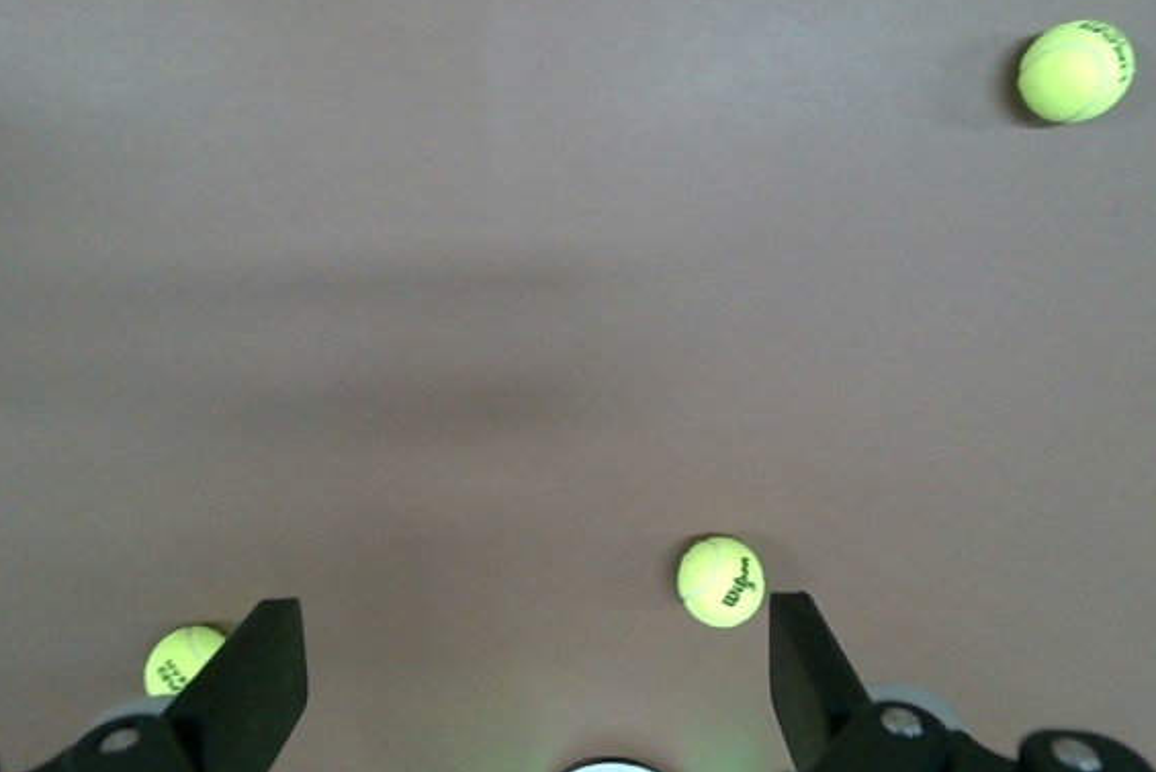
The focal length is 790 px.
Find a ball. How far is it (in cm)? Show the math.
Location: (1079, 68)
Edge pixels: (1076, 21), (1076, 121)
Size in the image = 121 - 21 = 100 px
Actual size ≈ 6.5 cm
Depth = focal length · actual size / size in the image = 790 · 6.5 / 100 = 51.4 cm
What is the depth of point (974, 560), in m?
0.660
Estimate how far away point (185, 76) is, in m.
0.604
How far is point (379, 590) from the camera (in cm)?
69.5
